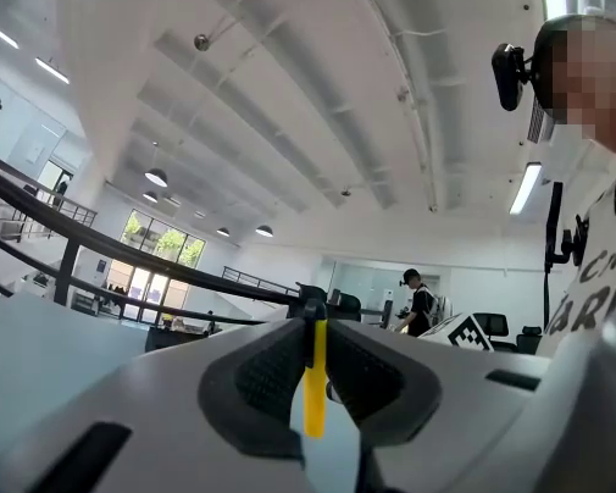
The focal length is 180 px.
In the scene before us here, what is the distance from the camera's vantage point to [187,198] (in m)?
5.752

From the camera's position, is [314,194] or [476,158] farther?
[314,194]

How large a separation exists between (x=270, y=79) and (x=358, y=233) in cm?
402.3

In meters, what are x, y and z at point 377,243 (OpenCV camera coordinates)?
(1.768, -0.064, 4.504)

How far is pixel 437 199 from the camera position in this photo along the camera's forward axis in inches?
137.45

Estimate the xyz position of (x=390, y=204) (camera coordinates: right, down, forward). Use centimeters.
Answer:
(224.3, -112.2, 461.5)

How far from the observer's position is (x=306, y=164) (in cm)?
416.3

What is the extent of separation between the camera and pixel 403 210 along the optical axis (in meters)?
4.351

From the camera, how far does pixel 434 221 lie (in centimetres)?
380.9

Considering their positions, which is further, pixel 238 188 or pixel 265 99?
pixel 238 188

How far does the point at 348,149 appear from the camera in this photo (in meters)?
3.041

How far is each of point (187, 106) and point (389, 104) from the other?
390.4 cm

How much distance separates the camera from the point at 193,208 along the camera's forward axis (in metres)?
6.008

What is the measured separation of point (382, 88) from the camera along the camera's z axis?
1.856 m

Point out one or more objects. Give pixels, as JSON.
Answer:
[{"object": "utility knife", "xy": [312, 386]}]

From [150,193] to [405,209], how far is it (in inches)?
304.52

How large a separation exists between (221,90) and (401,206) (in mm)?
4793

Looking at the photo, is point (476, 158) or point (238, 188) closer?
point (476, 158)
